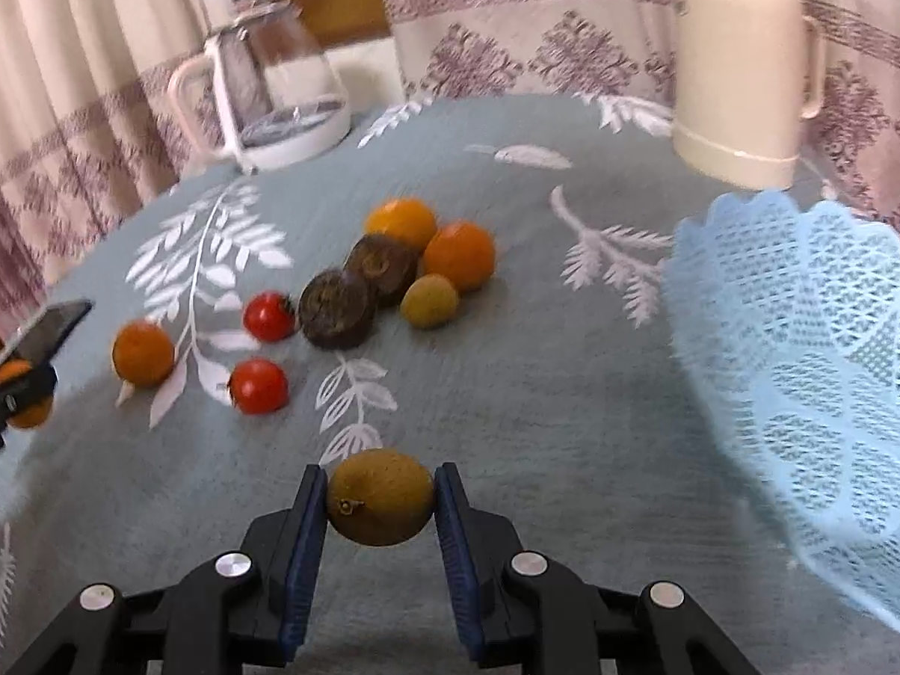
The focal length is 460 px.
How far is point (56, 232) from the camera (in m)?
1.058
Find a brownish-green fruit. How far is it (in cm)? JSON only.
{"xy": [378, 495], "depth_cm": 10.9}
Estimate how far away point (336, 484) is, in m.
0.112
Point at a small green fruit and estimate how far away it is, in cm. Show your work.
Pixel: (432, 300)
Endpoints: (404, 317), (455, 287)
Apparent span = √((455 - 404)² + (317 - 287)²) = 59 px
Actual span ≈ 2.9 cm
Distance = focal length × actual span / apparent span = 460 × 2.9 / 59 = 22.6 cm
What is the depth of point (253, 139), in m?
0.483
